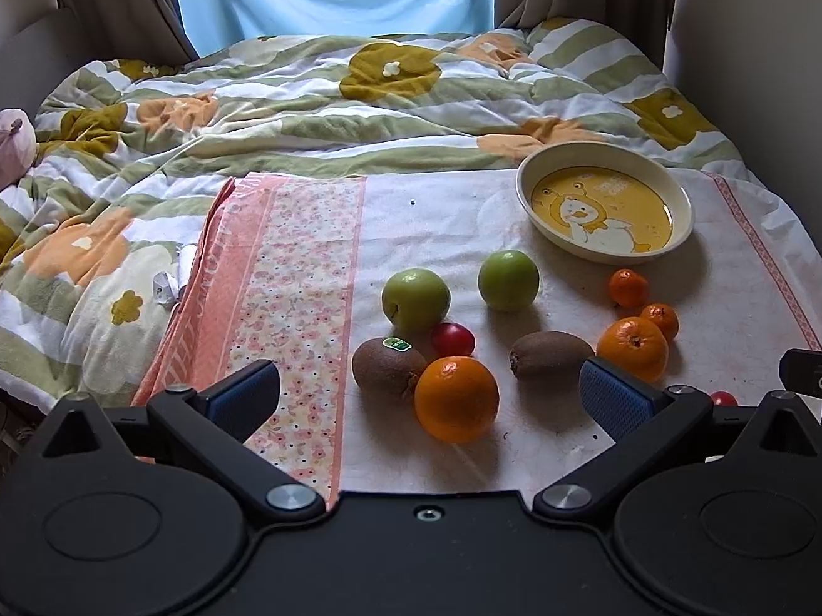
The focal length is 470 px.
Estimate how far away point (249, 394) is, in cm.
12.2
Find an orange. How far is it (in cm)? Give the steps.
Pixel: (455, 391)
Endpoints: (456, 356), (456, 443)
Size in the image = 443 − 356 = 87 px
True size ≈ 6.1 cm
Depth = focal length × true size / size in the image = 470 × 6.1 / 87 = 33.0 cm
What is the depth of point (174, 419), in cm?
8.1
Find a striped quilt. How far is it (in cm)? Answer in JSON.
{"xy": [48, 307], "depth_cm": 63.1}
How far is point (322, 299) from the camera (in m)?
0.427
